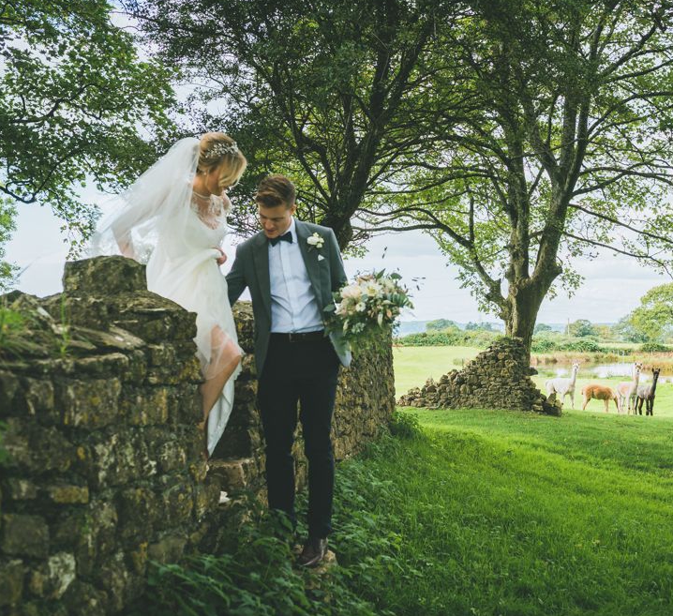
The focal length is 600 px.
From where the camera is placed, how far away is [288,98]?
35.3 ft

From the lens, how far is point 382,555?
14.1ft

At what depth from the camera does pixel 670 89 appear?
1476 cm

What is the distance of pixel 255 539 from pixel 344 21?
7.80 metres

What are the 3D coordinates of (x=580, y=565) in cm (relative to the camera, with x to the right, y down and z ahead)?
(205, 216, 506)

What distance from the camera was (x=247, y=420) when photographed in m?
4.33

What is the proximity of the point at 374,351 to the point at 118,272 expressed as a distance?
5688 mm

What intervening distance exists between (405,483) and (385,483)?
581 mm

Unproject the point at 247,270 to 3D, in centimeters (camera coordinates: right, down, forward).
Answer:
(-58, -24, 394)

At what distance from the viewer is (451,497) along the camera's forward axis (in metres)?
6.46

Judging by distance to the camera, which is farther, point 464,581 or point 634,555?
point 634,555

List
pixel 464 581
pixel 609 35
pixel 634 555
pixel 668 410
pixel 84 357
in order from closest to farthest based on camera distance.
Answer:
pixel 84 357
pixel 464 581
pixel 634 555
pixel 609 35
pixel 668 410

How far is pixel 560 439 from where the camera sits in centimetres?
1229

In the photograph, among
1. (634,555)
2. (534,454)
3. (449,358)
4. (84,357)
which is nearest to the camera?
(84,357)

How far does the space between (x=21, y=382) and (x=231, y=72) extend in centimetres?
994

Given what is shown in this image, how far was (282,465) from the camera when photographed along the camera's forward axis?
3.83 metres

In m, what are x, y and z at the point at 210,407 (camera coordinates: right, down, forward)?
(-0.74, 0.59, 3.55)

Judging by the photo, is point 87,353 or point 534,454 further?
point 534,454

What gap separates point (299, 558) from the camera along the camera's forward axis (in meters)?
3.73

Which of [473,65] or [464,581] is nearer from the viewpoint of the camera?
[464,581]

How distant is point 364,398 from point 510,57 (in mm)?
6444

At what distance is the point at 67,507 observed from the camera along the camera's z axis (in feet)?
7.53

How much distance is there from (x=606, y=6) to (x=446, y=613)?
38.4ft
